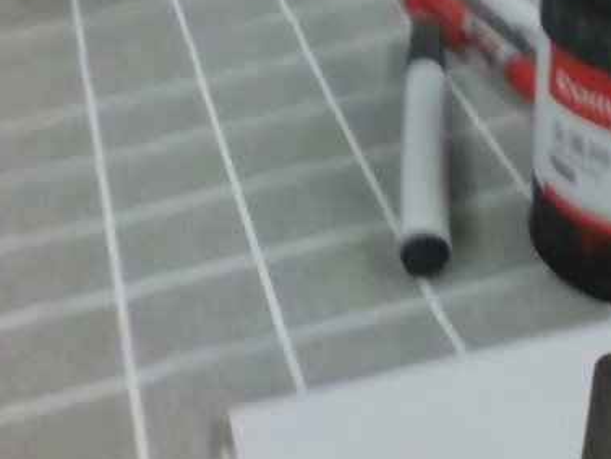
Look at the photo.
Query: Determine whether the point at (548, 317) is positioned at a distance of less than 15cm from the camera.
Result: no
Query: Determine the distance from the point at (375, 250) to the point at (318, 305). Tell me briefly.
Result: approx 3.1cm
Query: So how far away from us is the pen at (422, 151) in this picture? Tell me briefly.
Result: The pen at (422, 151) sits about 34.4cm away.
